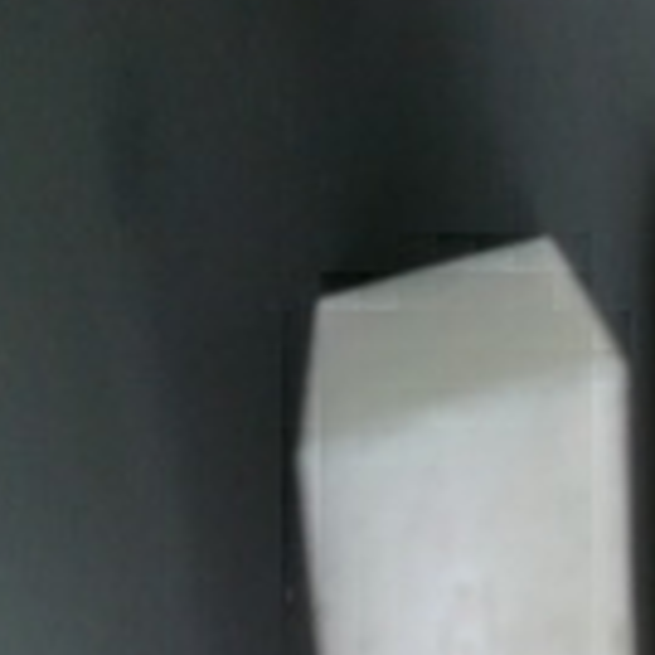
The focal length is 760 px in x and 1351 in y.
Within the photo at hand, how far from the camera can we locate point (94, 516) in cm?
10.8

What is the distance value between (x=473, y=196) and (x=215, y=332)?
0.116 ft

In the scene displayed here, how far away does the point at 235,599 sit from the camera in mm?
109

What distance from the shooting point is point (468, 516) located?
67 mm

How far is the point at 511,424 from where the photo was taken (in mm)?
67

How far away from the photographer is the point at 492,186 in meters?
0.099

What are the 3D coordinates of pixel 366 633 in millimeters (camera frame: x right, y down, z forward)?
(3, 16, 69)

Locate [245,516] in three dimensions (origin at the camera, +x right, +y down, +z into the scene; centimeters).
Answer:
(-1.1, 1.5, 10.7)

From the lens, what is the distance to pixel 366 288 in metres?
0.101

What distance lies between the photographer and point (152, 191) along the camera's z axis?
0.101 metres

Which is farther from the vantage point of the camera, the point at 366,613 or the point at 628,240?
the point at 628,240

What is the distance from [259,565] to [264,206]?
0.029 metres

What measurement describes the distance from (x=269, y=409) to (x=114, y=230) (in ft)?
0.077

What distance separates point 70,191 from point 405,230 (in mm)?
42

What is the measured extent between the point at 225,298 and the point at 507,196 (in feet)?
0.124

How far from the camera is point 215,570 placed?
0.109 m

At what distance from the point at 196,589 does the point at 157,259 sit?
0.027 m

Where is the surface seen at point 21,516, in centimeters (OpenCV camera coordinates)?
(-4.1, 1.4, 10.8)

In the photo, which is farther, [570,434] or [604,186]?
[604,186]

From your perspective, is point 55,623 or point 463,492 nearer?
point 463,492

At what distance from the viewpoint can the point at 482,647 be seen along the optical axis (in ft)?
0.224
